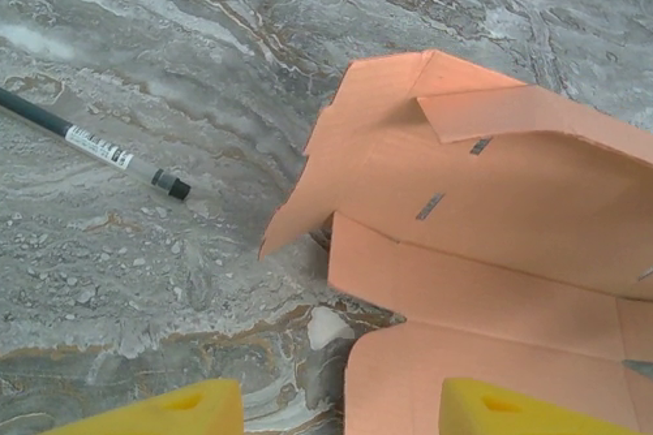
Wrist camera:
Query: How far ahead along the tool axis is the dark pen near 47,125 from the TCP? Tell me briefly.
Result: 13.4 centimetres along the approach axis.
Query: what's the side-to-side gap from the fingers to the dark pen near 47,125
Tell me briefly.
Result: That's 12.0 centimetres to the left.
Query: How far is the dark pen near 47,125 displaced vertically from the end effector's aim, in the end effector frame? Tell me briefly.
Result: 1.5 centimetres up.
